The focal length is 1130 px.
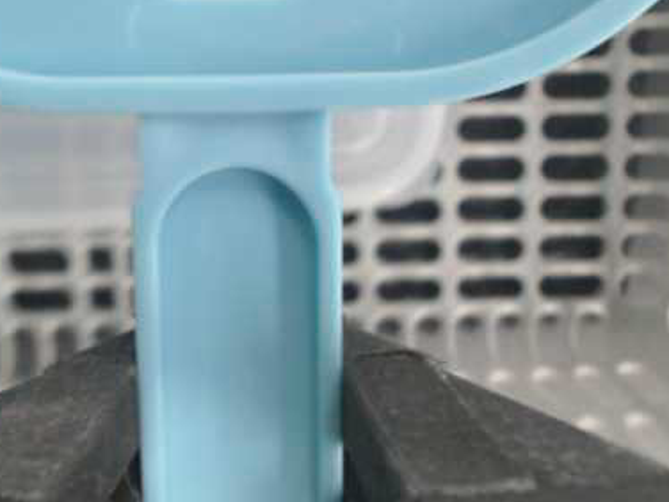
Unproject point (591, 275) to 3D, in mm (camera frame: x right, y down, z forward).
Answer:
(94, 9, 420)

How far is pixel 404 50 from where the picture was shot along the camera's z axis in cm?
13.7

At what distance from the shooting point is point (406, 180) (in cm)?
32.5

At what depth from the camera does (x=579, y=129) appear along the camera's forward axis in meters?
0.41

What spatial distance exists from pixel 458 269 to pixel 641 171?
0.08 metres

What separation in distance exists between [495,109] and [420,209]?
0.04 m

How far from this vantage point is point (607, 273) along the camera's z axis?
41.5cm

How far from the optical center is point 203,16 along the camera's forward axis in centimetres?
13.6

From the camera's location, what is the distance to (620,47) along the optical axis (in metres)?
0.40

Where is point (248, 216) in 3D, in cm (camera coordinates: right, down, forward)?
(-1.1, -0.4, 13.9)

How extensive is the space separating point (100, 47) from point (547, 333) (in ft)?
1.01

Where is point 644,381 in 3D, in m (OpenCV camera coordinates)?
(0.106, 0.045, 0.392)

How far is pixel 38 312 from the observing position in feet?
1.32

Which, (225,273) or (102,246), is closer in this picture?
(225,273)

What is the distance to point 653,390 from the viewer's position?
38.5cm

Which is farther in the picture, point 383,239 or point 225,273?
point 383,239

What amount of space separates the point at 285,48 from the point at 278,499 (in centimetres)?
5.8

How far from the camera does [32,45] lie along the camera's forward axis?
0.14 meters

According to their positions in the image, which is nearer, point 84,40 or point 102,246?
point 84,40

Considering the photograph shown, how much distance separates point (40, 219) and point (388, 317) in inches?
5.65
